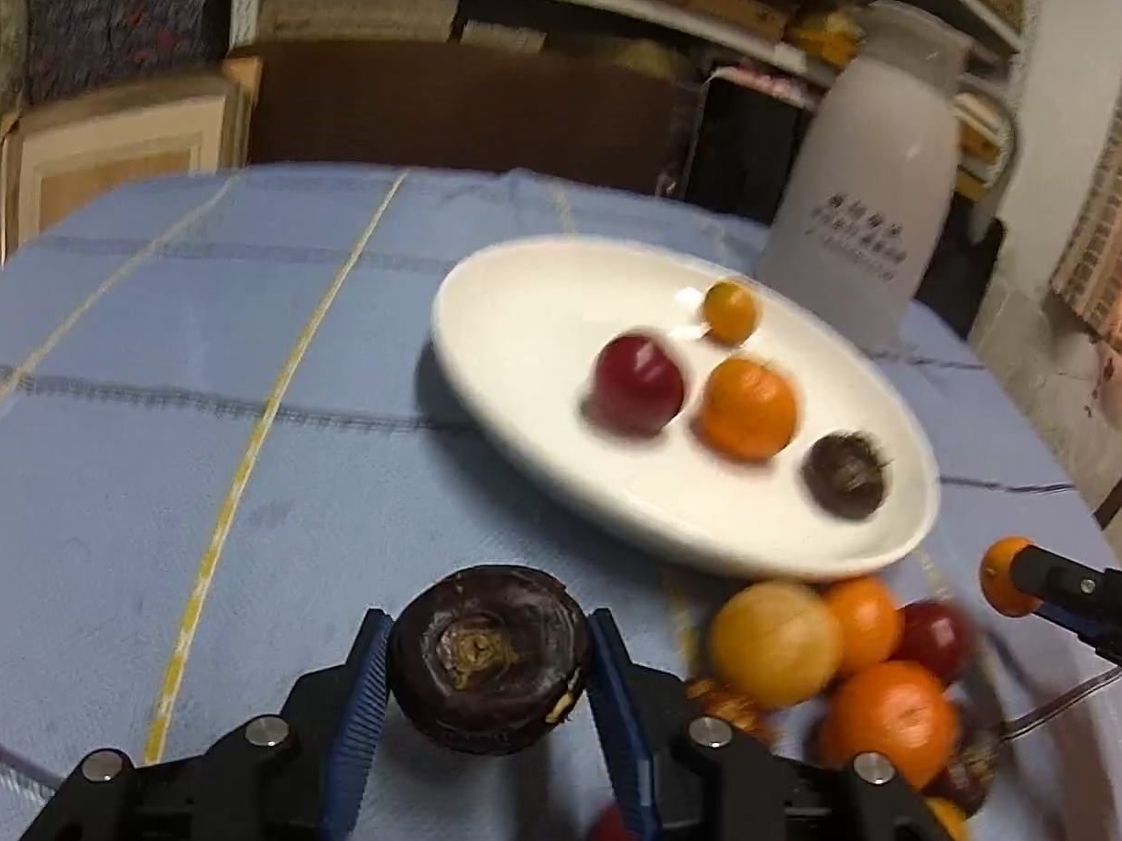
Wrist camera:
<question>If the dark brown fruit @ (486, 654) tows the tall white thermos jug behind it, which way is the pair heading in the image, left or right?</question>
<answer>left</answer>
<question>Would 'it's to the left of the dark brown fruit @ (486, 654)' be a correct hint for locating the tall white thermos jug in this photo?</question>
<answer>no</answer>
<question>Consider two claims. First: the tall white thermos jug is farther from the lens than the dark brown fruit @ (486, 654). Second: the dark brown fruit @ (486, 654) is farther from the lens than the tall white thermos jug. Which one is wrong, the first claim or the second claim?</question>
<answer>the second claim</answer>
<question>Suppose the image is mirrored top-to-bottom; is the tall white thermos jug then positioned lower in it than the dark brown fruit @ (486, 654)?</question>
<answer>yes</answer>
<question>Going from the top of the image toward the bottom, which do you get to later: the dark brown fruit @ (486, 654) or the tall white thermos jug?</question>
<answer>the dark brown fruit</answer>
